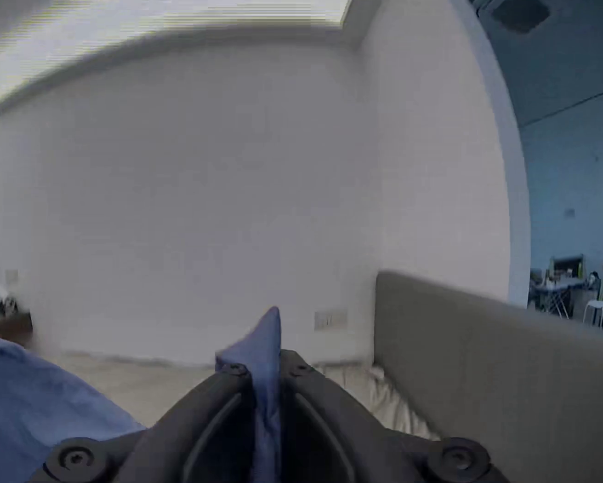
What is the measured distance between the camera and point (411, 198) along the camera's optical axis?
43.07 inches

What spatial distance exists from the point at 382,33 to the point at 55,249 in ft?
7.53

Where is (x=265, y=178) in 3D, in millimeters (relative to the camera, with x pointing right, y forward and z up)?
(-182, 1319, 328)

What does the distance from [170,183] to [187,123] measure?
35.1 cm

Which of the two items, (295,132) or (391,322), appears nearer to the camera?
(391,322)

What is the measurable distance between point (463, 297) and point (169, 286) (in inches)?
51.61

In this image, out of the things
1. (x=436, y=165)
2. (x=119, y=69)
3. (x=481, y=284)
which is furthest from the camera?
(x=119, y=69)

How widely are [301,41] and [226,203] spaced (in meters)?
1.11

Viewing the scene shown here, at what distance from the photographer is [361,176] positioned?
138.7 centimetres

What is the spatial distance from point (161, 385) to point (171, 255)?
0.67 m

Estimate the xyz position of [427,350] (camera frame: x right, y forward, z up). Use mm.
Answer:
(466, 832, -384)

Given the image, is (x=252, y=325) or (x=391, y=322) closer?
(x=391, y=322)

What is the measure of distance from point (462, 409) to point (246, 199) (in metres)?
1.27

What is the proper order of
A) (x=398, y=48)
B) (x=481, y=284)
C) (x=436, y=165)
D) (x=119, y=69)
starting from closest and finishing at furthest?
(x=481, y=284), (x=436, y=165), (x=398, y=48), (x=119, y=69)

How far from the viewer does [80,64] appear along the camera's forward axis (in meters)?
1.03

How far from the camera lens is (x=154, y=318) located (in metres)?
1.23

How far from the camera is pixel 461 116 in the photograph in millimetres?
712

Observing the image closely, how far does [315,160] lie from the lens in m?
1.35

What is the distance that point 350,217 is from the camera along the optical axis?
4.527 feet

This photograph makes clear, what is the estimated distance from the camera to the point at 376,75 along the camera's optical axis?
1276 millimetres

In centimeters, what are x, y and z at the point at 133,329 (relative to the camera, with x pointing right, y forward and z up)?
(-93.6, 120.8, -49.8)

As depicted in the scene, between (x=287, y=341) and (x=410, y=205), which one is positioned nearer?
(x=410, y=205)

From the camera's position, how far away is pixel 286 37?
1278mm
